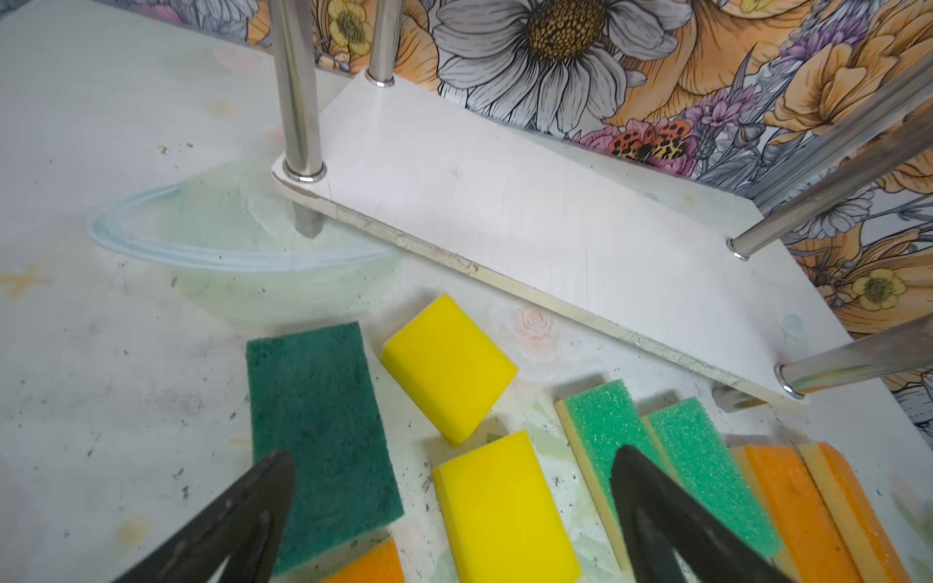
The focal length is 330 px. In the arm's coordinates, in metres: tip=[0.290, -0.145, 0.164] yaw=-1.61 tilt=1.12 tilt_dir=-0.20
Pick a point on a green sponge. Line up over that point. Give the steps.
Green sponge: at (312, 399)
Spot straight below the gripper: (388, 503)
Gap right in the image: about -0.050 m
Gap up in the image: about 0.048 m
Image right, in the arm's axes = (cos(yaw), sin(yaw)) = (cos(-1.61), sin(-1.61)) = (-0.039, -0.999)
Image up, in the arm's axes = (-sin(yaw), cos(yaw)) = (0.999, -0.039)
Move = gap right * image right + gap up * image up = -0.050 * (-0.039, -0.999) + 0.048 * (0.999, -0.039) = (0.050, 0.048) m
New position = tip + move = (0.290, -0.145) + (0.050, 0.048) = (0.340, -0.097) m
Distance to move = sqrt(0.050^2 + 0.048^2) = 0.069 m
Lined up already (within 0.02 m)? 0.069 >= 0.02, so no
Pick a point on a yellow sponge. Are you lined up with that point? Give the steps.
Yellow sponge: at (442, 359)
Spot straight below the gripper: (388, 503)
Gap right in the image: about 0.033 m
Gap up in the image: about 0.085 m
Image right, in the arm's axes = (cos(yaw), sin(yaw)) = (cos(-1.61), sin(-1.61)) = (-0.039, -0.999)
Image up, in the arm's axes = (-sin(yaw), cos(yaw)) = (0.999, -0.039)
Move = gap right * image right + gap up * image up = 0.033 * (-0.039, -0.999) + 0.085 * (0.999, -0.039) = (0.084, -0.036) m
New position = tip + move = (0.290, -0.145) + (0.084, -0.036) = (0.374, -0.181) m
Distance to move = sqrt(0.084^2 + (-0.036)^2) = 0.091 m
Lined up (within 0.02 m)? 0.091 >= 0.02, so no
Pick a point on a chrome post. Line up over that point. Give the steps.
Chrome post: at (380, 69)
Spot straight below the gripper: (388, 503)
Gap right in the image: about -0.052 m
Gap up in the image: about 0.345 m
Image right, in the arm's axes = (cos(yaw), sin(yaw)) = (cos(-1.61), sin(-1.61)) = (-0.039, -0.999)
Image up, in the arm's axes = (-sin(yaw), cos(yaw)) = (0.999, -0.039)
Move = gap right * image right + gap up * image up = -0.052 * (-0.039, -0.999) + 0.345 * (0.999, -0.039) = (0.347, 0.038) m
New position = tip + move = (0.290, -0.145) + (0.347, 0.038) = (0.637, -0.107) m
Distance to move = sqrt(0.347^2 + 0.038^2) = 0.349 m
Lined up already (within 0.02 m)? 0.349 >= 0.02, so no
